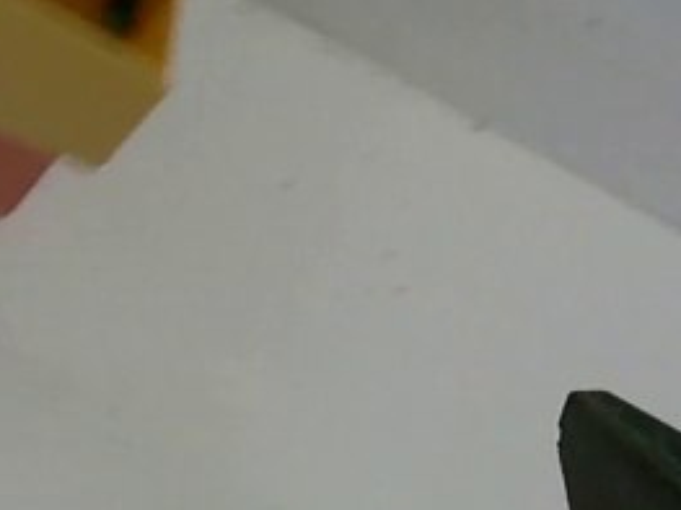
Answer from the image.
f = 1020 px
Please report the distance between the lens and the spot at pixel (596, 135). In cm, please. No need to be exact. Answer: 87 cm.
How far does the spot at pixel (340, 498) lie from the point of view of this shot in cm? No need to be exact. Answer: 58 cm.
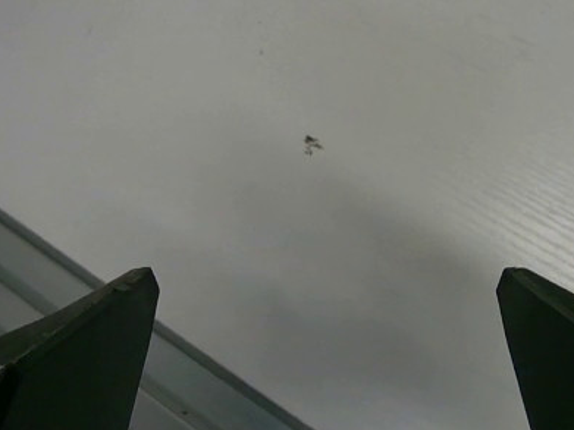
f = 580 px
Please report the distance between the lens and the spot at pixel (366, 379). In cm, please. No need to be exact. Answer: 26 cm.
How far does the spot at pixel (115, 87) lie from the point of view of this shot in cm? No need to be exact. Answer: 32 cm.
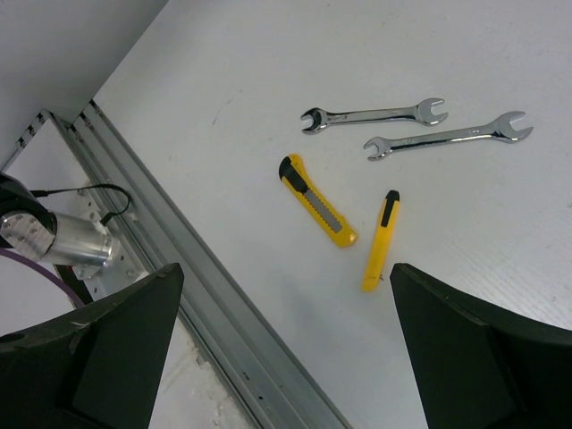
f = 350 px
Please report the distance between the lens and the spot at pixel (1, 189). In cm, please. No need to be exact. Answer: 36 cm.
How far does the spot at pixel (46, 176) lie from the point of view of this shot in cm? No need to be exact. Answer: 59 cm.
